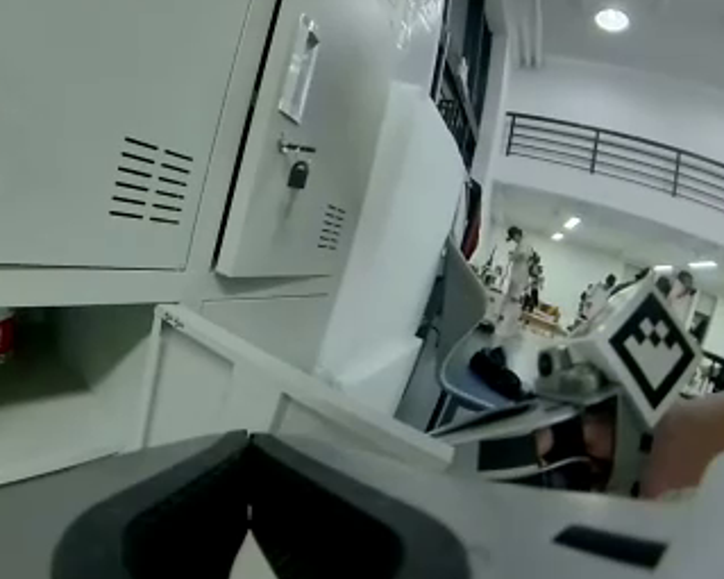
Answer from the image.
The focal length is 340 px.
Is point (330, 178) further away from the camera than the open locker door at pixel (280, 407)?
Yes

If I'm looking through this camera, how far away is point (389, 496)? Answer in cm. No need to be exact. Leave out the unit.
7

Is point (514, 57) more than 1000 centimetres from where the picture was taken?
No

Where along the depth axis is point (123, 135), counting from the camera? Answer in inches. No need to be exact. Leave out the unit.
7

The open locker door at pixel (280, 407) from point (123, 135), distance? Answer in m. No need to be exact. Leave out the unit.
0.23

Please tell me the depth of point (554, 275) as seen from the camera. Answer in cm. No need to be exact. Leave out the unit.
622

